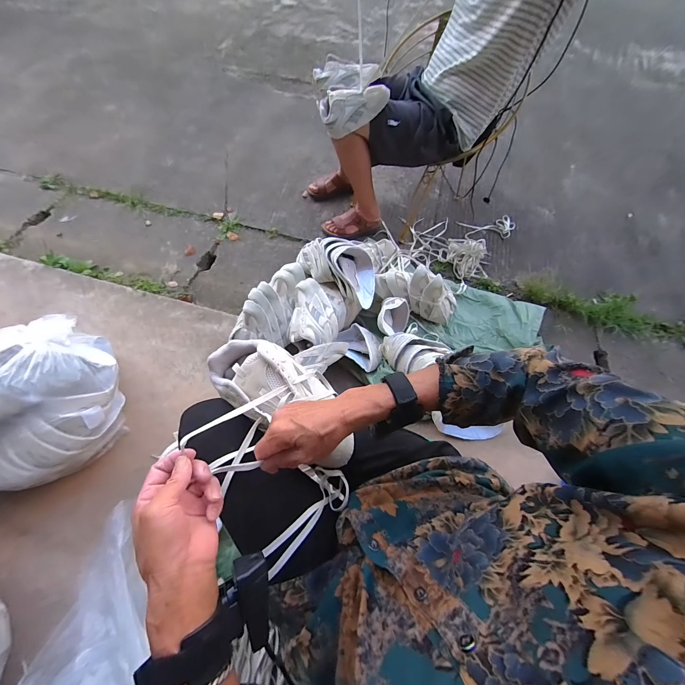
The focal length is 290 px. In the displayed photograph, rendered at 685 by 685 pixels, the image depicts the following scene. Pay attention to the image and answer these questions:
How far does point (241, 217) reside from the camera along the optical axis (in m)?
1.153

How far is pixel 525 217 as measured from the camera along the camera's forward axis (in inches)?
36.89

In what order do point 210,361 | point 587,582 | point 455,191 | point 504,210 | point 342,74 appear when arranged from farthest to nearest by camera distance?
point 455,191 > point 504,210 > point 342,74 > point 210,361 > point 587,582

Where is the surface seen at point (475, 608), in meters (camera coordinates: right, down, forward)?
(0.095, 0.189, 0.206)

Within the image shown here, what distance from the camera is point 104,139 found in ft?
4.506

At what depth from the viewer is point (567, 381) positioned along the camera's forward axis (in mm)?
251

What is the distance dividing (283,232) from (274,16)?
1.768 m

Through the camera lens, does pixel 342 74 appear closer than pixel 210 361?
No

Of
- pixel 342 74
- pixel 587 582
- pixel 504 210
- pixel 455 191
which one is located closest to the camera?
pixel 587 582

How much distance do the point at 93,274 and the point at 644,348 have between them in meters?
1.602

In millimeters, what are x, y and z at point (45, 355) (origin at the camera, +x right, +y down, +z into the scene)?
(-644, 28, 627)

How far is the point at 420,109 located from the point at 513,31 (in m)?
0.238

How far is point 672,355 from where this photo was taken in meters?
0.635

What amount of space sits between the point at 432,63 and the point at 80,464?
1421 millimetres

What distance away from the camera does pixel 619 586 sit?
161 mm

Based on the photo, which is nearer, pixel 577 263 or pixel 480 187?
pixel 577 263

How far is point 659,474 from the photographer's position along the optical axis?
0.591ft

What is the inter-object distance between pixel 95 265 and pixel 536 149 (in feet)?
5.463

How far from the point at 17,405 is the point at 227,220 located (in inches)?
33.66

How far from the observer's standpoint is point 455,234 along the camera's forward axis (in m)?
1.021

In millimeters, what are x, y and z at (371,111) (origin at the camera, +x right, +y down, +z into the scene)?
(82, -651, 813)

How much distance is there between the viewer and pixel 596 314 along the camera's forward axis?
71.7 centimetres

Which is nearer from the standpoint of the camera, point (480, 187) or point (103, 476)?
point (103, 476)
